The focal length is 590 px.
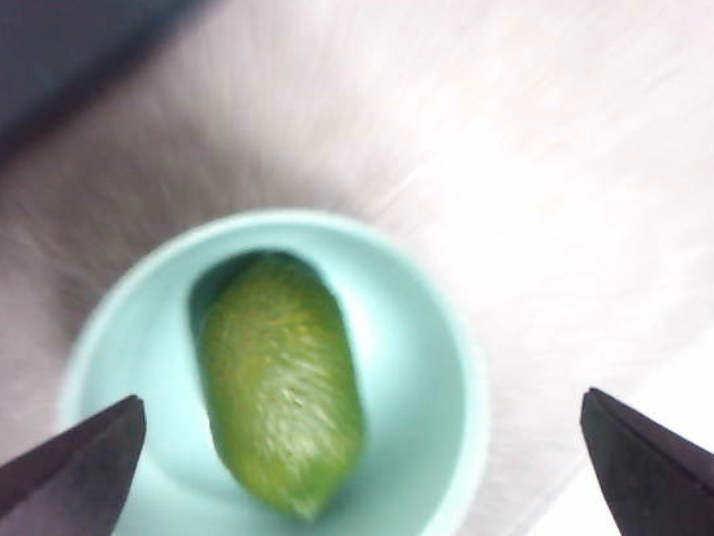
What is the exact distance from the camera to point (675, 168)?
26.8 centimetres

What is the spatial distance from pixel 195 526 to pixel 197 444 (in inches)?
1.29

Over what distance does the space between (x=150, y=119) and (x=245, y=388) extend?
0.108m

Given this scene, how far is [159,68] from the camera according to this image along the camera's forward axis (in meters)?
0.220

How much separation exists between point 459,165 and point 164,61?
0.400 feet

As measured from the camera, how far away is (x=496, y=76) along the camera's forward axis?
250mm

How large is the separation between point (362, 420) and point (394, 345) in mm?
30

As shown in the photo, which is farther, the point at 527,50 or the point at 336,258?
the point at 527,50

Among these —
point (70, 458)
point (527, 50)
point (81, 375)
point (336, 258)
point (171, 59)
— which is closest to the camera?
point (70, 458)

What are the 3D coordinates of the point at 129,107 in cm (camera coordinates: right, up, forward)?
(-8.3, 5.9, 21.8)

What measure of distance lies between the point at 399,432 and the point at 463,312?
2.46 inches

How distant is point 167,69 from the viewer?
22.1 cm

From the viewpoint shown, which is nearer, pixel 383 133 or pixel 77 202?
pixel 77 202

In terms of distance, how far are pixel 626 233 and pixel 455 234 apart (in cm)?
8.0

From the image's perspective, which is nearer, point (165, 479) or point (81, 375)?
point (81, 375)

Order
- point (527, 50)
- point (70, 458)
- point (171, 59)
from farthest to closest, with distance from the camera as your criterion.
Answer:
point (527, 50)
point (171, 59)
point (70, 458)

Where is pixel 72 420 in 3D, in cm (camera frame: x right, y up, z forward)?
(-7.7, -4.1, 16.2)

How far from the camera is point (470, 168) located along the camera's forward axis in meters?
0.247

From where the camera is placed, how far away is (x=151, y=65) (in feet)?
0.721

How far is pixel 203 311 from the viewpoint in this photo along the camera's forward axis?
0.682 feet

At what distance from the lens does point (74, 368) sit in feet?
0.534

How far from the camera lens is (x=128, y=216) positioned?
8.60 inches

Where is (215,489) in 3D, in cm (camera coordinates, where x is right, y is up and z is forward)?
(-5.1, -8.0, 21.5)
